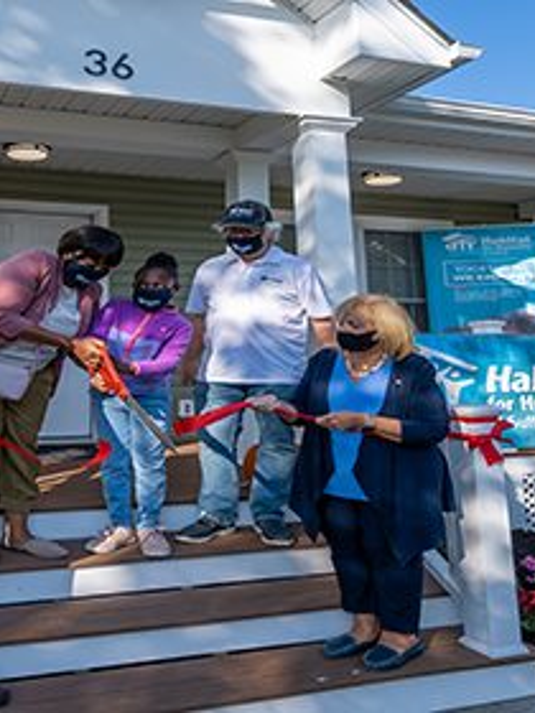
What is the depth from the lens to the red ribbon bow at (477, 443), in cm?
285.2
